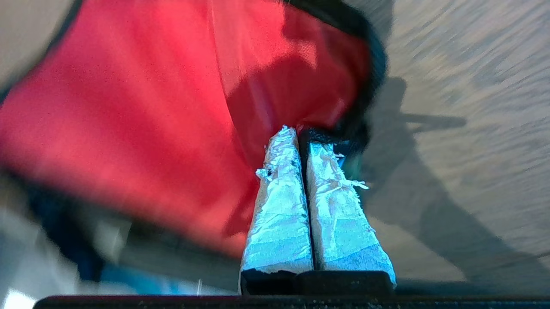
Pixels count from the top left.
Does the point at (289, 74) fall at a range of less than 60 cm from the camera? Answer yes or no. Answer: yes
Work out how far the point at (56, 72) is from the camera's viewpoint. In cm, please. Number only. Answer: 33.6
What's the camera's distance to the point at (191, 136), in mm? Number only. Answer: 363
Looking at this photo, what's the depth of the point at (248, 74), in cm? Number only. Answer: 28.8
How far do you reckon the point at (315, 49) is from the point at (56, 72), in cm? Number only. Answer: 31.3
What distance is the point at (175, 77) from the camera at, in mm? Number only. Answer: 317
